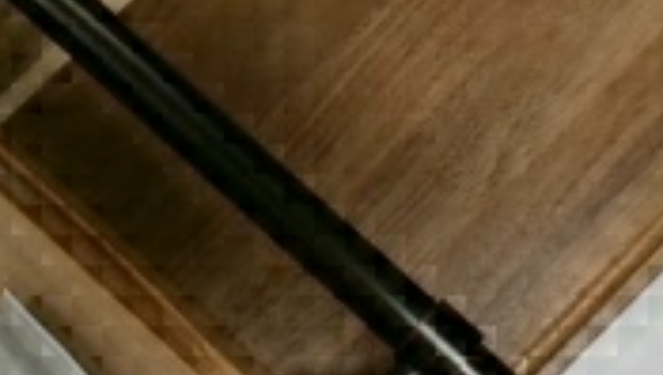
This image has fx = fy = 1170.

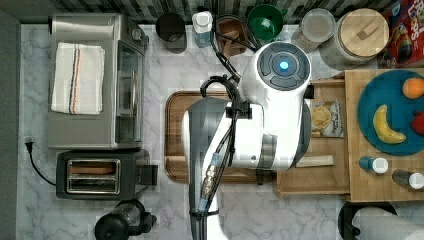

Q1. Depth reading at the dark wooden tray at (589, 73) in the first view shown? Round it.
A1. 46 centimeters

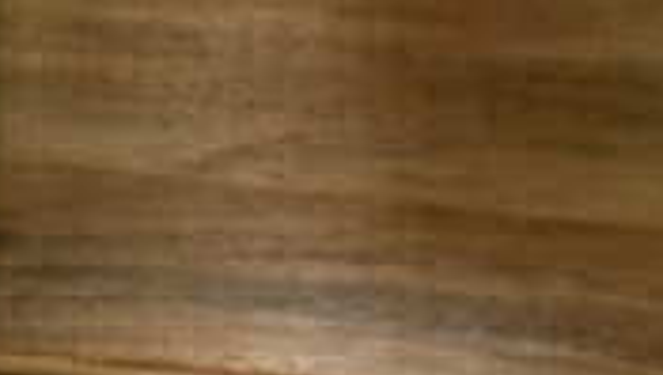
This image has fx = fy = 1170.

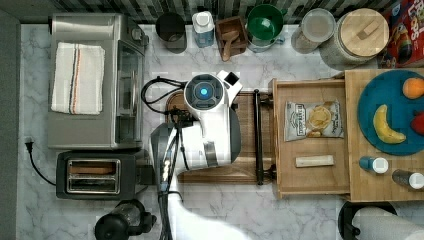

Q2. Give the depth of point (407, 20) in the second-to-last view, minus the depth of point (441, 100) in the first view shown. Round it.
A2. -15 centimeters

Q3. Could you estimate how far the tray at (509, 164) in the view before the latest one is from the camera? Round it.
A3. 30 centimeters

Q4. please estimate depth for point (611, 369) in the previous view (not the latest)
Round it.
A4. 30 centimeters

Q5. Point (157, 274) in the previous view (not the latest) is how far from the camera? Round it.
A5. 31 centimeters

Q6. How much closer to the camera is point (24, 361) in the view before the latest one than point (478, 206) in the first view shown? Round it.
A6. 15 centimeters

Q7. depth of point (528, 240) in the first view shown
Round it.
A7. 45 centimeters

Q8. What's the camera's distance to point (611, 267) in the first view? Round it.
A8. 45 centimeters

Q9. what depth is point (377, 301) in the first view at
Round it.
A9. 38 centimeters

